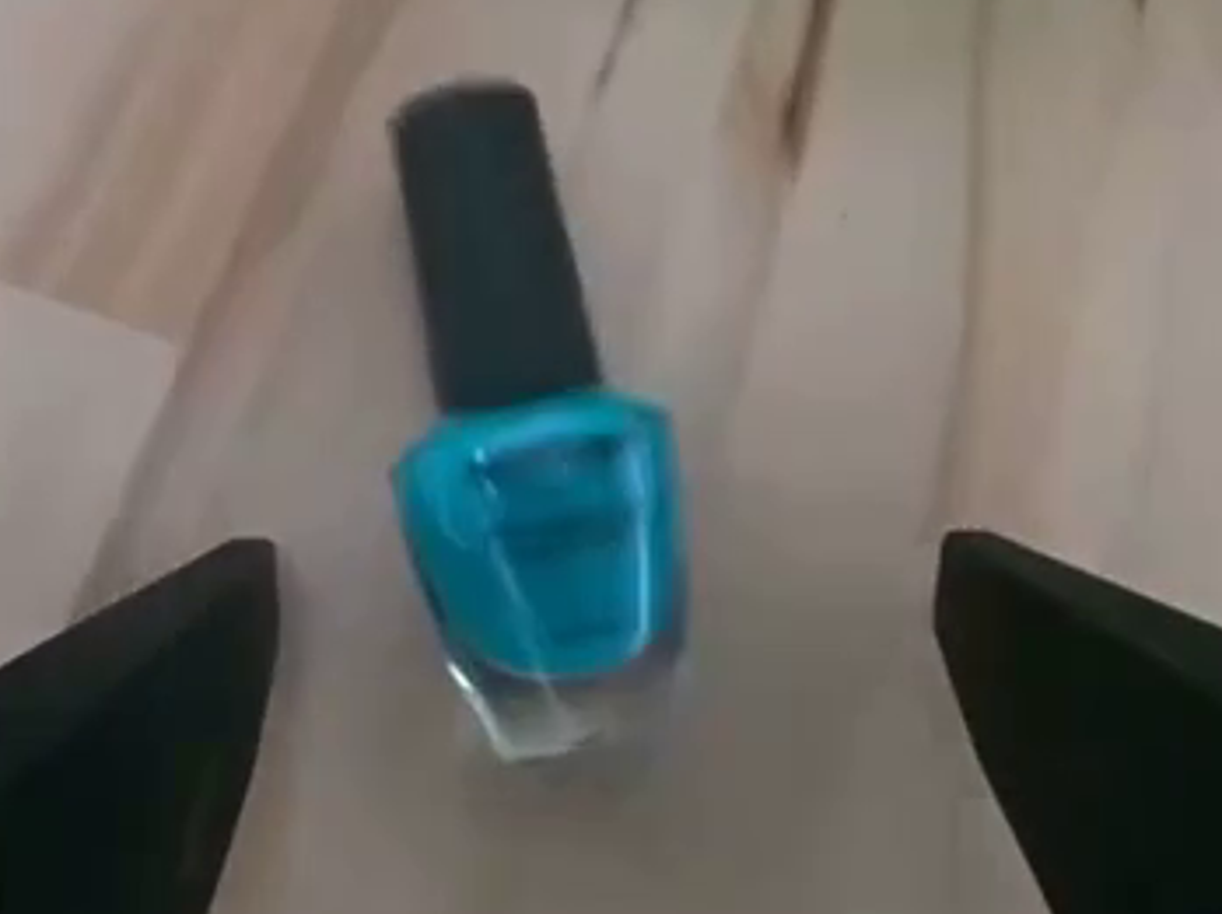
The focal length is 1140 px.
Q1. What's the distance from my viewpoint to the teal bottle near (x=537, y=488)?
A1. The depth of the teal bottle near (x=537, y=488) is 4.1 inches.

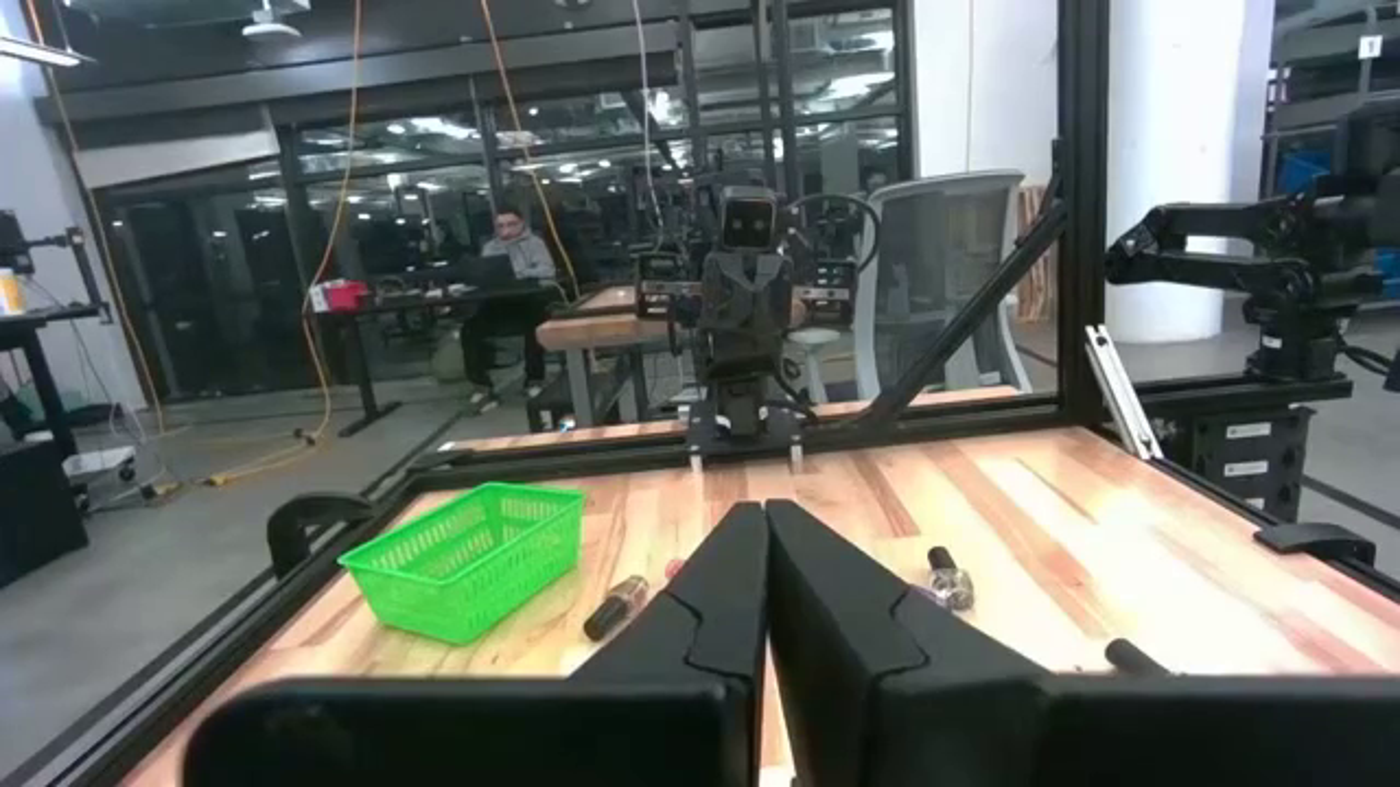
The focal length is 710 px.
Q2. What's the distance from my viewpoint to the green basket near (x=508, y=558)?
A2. The depth of the green basket near (x=508, y=558) is 19.5 inches.

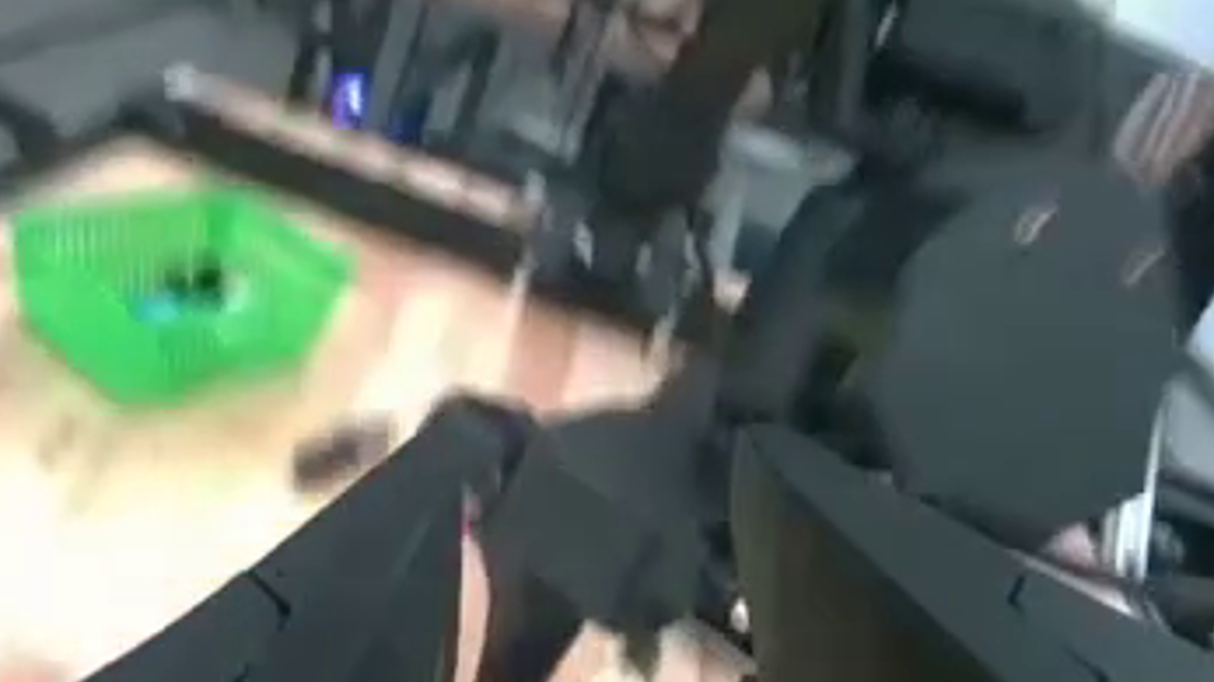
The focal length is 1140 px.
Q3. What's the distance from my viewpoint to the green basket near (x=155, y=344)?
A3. The depth of the green basket near (x=155, y=344) is 20.5 inches.

